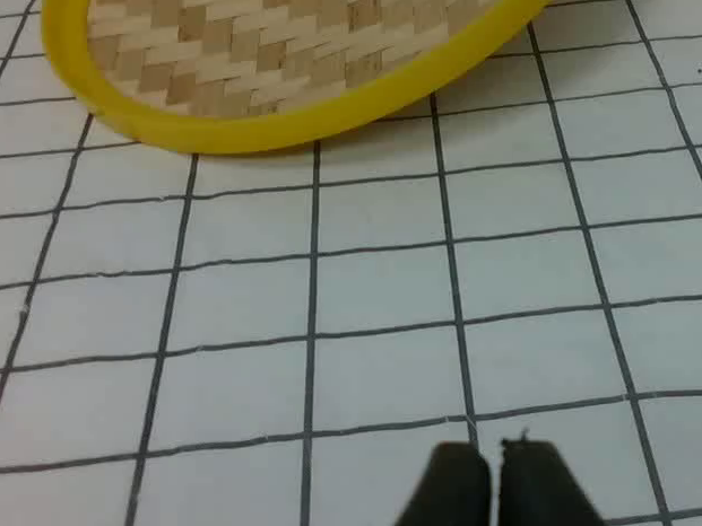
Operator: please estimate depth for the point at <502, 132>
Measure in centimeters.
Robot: The distance between the lens and the point at <502, 132> is 39.0cm.
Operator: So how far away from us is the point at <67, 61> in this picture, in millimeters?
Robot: In this image, the depth of the point at <67, 61> is roughly 419mm.
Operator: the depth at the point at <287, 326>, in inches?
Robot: The point at <287, 326> appears at a camera distance of 12.7in.
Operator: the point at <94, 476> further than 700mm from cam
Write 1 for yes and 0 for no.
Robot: 0
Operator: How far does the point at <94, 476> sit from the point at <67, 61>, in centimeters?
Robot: Measured point to point, the point at <67, 61> and the point at <94, 476> are 19.5cm apart.
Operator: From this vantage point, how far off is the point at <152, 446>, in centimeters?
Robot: The camera is separated from the point at <152, 446> by 29.4cm.
